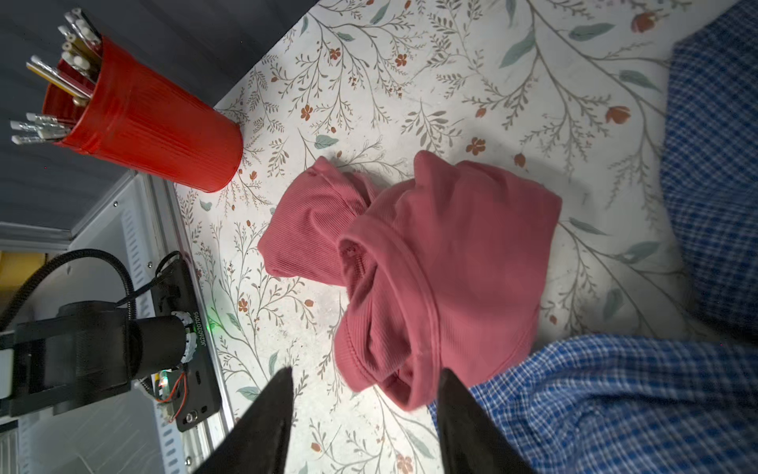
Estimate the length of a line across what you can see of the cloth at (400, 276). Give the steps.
Actual span ≈ 25.8 cm
Edge pixels: (258, 245), (538, 307)
Span in the image = √((538 − 258)² + (307 − 245)²) = 287 px
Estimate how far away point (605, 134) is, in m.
0.213
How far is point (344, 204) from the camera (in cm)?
25.9
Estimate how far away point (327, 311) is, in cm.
28.5
